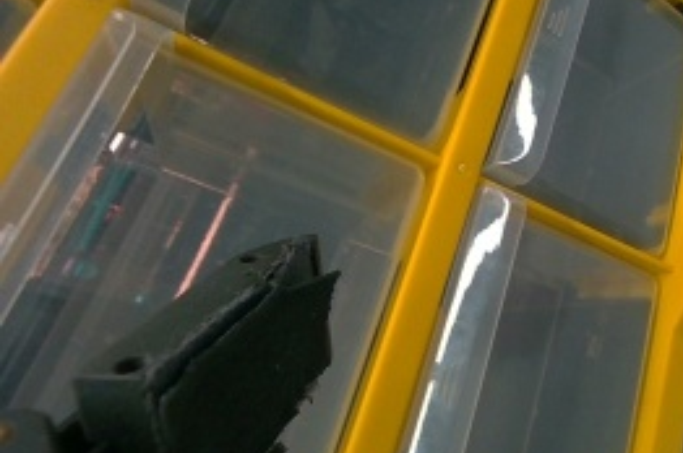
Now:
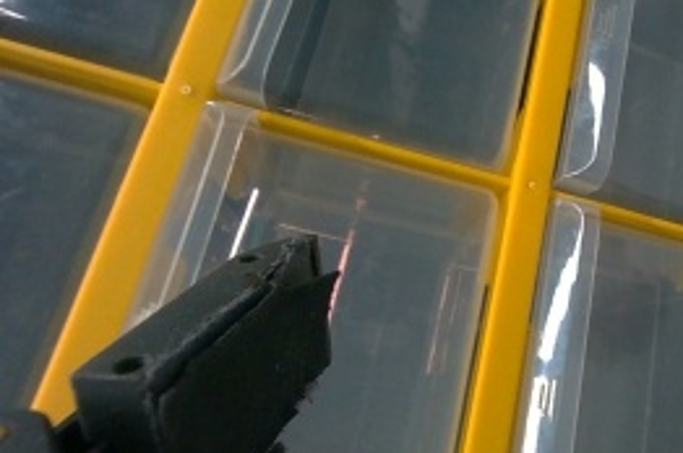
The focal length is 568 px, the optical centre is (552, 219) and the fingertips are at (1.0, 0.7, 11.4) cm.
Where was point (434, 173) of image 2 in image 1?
[360, 136]
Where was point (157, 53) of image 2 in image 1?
out of view
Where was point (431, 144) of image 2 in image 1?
[362, 107]
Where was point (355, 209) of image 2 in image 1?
[244, 159]
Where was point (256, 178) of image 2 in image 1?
[151, 108]
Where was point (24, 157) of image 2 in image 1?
out of view
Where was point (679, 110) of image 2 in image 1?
[610, 122]
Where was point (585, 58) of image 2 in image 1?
[531, 53]
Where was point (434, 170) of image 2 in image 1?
[360, 134]
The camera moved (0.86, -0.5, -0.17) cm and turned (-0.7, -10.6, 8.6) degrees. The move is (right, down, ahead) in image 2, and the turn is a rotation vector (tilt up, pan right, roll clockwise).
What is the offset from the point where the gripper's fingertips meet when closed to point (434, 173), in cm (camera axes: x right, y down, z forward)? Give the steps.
In image 1: (360, 136)
Lens distortion: small
With the camera's turn undone = (360, 136) rotated by (0.7, 10.6, -8.6) degrees = (461, 154)
Shift in x = 461 - 434 = 27 px
Pixels from centre = 461 - 552 = -91 px
Depth = (focal length · move right - pixels from centre · move ahead) / shift = (568 · 0.86 - (-91) · (-0.17)) / 27 = (488.48 - 15.47) / 27 = 473.01 / 27 = 17.5 cm
Right of the camera = (x - centre x) · depth / focal length = (434 - 552) · 17.5 / 568 = -3.6 cm
Down from the camera = (y - centre y) · depth / focal length = (173 - 219) · 17.5 / 568 = -1.4 cm
Offset = (right, down, depth) - fingertips = (-3.6, -1.4, 17.5) - (1.0, 0.7, 11.4) = (-4.6, -2.1, 6.1) cm
Between the fingers? no
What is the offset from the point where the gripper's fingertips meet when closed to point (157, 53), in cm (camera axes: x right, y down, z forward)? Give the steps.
In image 1: out of view, so can't triangulate
Estimated depth ≈ 15.0 cm
Right of the camera ≈ -10.6 cm
Down from the camera ≈ -4.4 cm
Offset = (right, down, depth) - fingertips = (-10.6, -4.4, 15.0) - (1.0, 0.7, 11.4) = (-11.6, -5.1, 3.6) cm
Between the fingers? no
